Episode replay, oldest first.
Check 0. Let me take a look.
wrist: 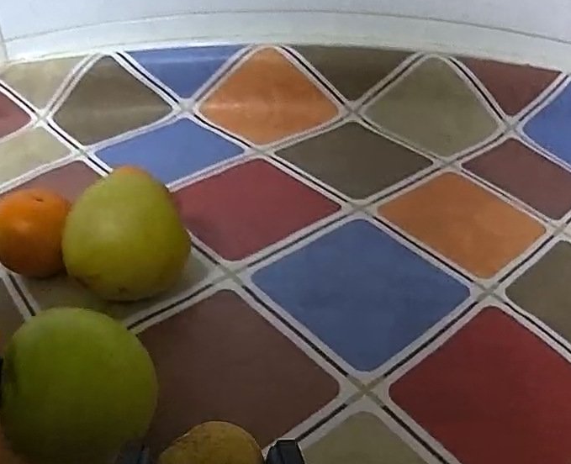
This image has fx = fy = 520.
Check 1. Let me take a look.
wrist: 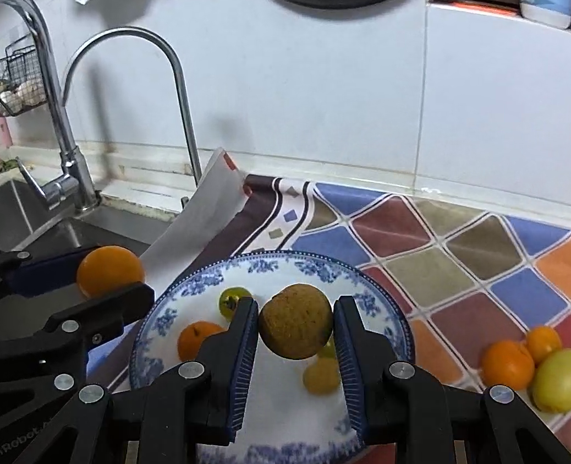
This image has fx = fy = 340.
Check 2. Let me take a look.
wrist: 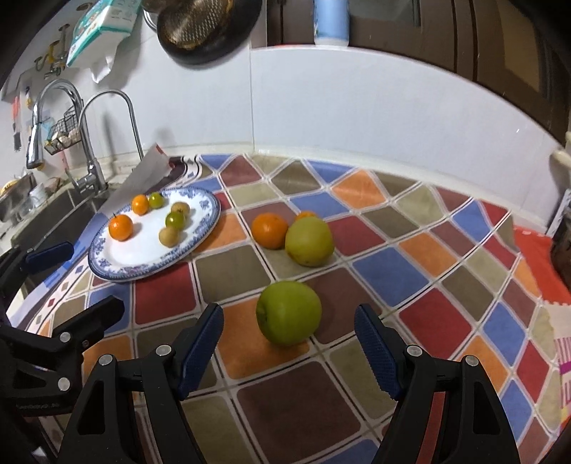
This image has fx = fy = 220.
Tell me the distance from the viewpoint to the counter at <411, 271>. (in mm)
220

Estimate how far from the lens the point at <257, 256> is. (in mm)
240

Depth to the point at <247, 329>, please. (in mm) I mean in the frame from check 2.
173

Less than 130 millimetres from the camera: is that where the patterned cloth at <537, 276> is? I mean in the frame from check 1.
Nope

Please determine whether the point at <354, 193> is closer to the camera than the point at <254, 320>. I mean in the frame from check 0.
Nope

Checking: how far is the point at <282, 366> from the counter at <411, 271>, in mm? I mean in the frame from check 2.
171

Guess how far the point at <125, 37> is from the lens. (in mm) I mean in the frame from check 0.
344

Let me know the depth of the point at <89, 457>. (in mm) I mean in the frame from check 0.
117

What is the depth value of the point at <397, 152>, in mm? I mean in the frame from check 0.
302

